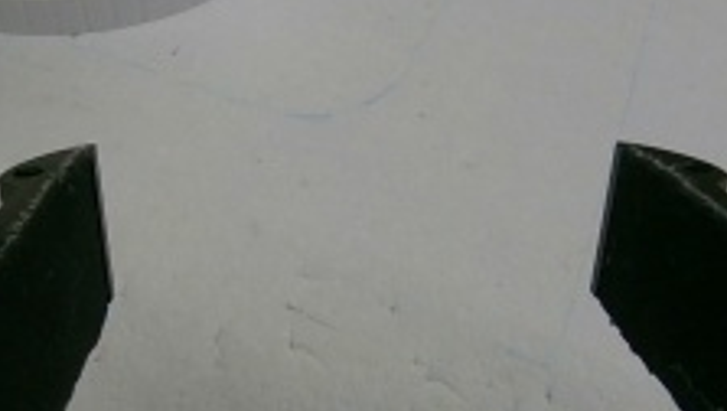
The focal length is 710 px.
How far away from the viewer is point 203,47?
9.52 inches

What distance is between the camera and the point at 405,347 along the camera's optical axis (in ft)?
0.558

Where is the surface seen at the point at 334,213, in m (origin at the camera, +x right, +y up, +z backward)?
(-0.009, -0.002, -0.196)

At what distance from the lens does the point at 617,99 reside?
237 millimetres

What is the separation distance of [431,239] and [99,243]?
0.101m

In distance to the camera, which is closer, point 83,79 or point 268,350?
point 268,350

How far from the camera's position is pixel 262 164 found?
207 millimetres

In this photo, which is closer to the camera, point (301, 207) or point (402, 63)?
point (301, 207)

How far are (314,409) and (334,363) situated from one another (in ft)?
0.041

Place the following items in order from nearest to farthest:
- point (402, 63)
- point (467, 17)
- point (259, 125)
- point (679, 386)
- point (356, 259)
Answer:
point (679, 386), point (356, 259), point (259, 125), point (402, 63), point (467, 17)

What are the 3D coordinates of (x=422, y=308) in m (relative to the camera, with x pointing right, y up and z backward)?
(0.014, -0.026, -0.178)

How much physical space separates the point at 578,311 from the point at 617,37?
0.396ft

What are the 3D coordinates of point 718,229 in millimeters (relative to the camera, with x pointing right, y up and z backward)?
(43, -3, -92)

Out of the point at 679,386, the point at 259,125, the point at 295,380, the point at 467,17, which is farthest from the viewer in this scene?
the point at 467,17

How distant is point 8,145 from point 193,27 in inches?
3.08

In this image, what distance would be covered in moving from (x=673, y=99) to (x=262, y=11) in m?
0.142

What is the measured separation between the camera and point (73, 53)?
0.236 metres

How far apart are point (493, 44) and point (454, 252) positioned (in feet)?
0.313

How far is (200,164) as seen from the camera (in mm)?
205

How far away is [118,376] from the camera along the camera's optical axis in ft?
0.519

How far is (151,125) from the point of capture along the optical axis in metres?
0.215

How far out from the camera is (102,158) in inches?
8.02

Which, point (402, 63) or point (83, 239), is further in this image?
point (402, 63)
